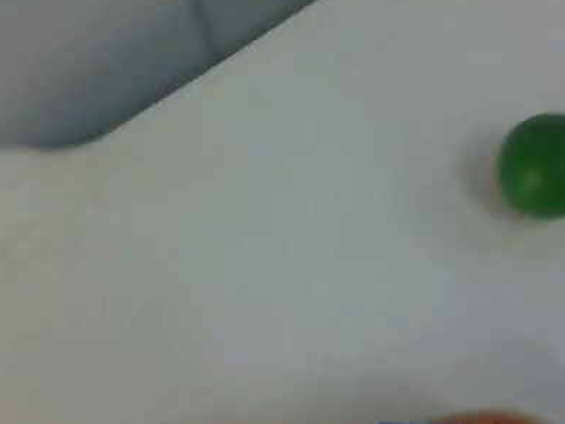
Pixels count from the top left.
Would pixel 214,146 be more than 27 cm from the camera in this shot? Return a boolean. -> true
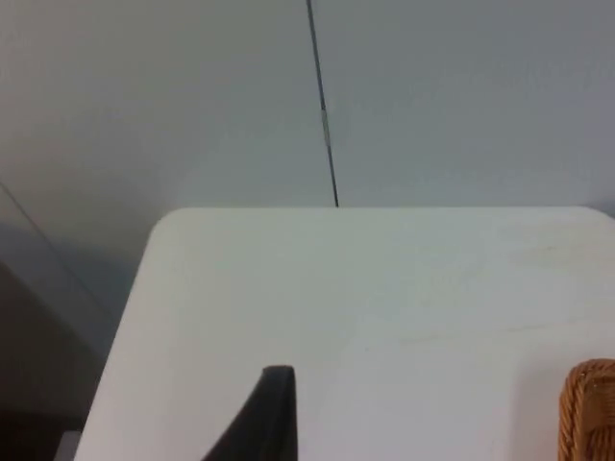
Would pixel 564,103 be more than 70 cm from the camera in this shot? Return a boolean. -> false
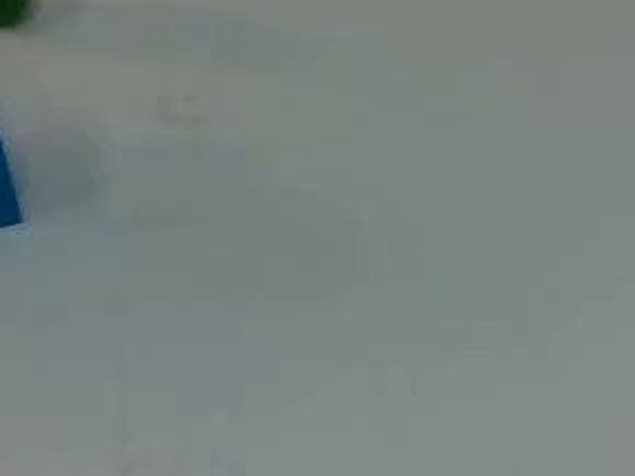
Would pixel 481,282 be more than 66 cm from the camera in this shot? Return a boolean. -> false
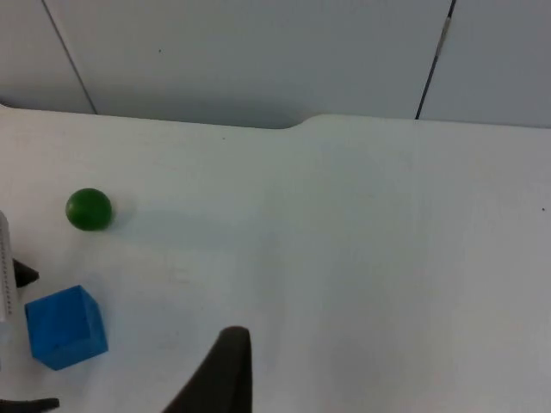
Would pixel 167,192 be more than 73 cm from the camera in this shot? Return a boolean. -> false
